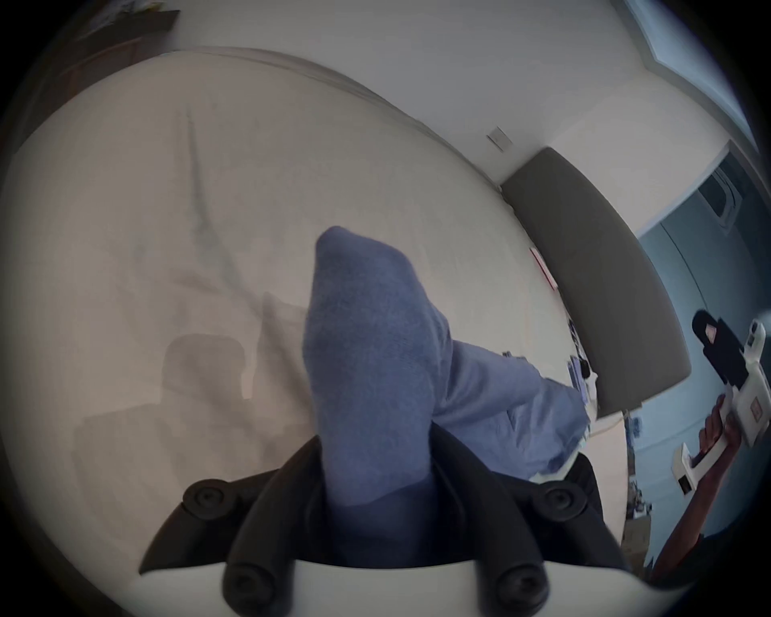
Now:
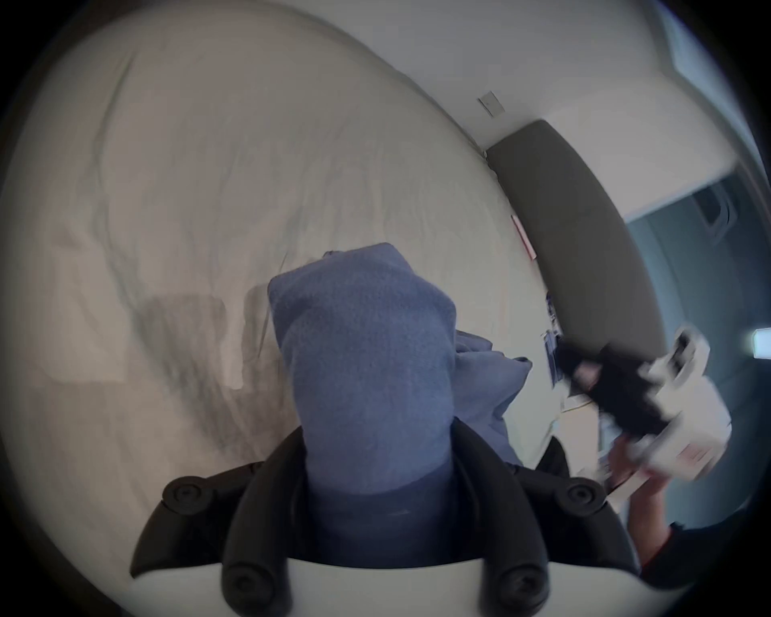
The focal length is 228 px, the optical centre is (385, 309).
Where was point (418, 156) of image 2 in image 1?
[448, 212]
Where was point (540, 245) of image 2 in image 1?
[560, 274]
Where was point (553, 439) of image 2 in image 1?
[580, 456]
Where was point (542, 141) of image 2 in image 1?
[550, 168]
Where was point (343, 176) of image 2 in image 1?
[401, 244]
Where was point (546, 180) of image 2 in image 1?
[559, 209]
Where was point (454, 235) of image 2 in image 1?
[483, 281]
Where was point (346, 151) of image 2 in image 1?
[399, 221]
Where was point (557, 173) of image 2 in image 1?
[569, 200]
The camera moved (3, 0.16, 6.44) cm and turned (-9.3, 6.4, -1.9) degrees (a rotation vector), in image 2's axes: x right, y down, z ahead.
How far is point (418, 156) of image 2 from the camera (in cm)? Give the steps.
In image 1: (448, 212)
Lens distortion: too large to triangulate
Depth ≈ 30.5 cm
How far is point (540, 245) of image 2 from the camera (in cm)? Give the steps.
In image 1: (560, 274)
Lens distortion: too large to triangulate
Depth ≈ 89.7 cm
